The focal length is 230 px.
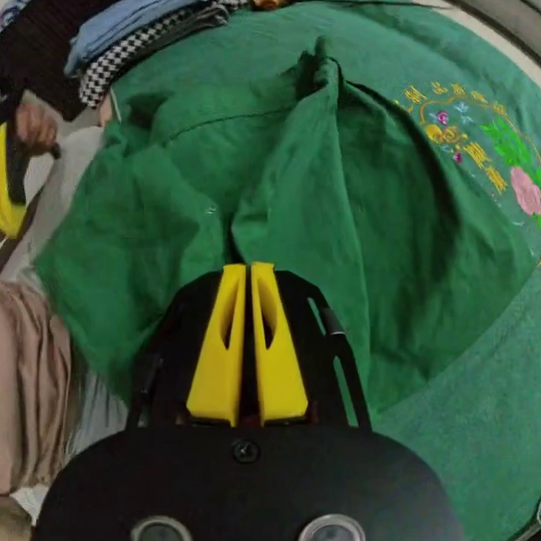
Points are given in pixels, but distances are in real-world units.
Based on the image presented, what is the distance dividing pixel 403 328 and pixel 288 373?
0.577 ft

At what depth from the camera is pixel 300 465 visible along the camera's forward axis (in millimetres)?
42

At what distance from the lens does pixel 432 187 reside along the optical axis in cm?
21.2

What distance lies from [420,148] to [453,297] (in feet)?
0.545

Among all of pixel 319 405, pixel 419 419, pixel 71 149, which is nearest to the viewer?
pixel 319 405

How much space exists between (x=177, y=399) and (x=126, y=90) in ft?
2.051

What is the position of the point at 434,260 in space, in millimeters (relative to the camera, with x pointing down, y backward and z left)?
(-10, -200, -161)

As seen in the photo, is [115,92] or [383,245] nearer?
[383,245]

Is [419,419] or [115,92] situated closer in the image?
[419,419]

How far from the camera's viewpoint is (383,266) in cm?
21.5

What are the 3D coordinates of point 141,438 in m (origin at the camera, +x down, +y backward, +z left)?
(0.041, -0.043, 0.030)

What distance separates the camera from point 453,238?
19.4 cm

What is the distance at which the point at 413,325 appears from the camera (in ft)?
0.635

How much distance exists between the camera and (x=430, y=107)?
24.1cm

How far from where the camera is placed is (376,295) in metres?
0.210

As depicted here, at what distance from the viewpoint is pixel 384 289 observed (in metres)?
0.211

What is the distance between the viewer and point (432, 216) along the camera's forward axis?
209 mm

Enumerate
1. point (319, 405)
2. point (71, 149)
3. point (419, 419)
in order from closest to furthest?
point (319, 405) < point (419, 419) < point (71, 149)

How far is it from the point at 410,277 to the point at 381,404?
12.2 centimetres

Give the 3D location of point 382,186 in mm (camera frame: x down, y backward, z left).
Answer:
(-89, -228, -120)

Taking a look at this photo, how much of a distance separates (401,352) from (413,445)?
10.0cm

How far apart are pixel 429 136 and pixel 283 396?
13.13 inches
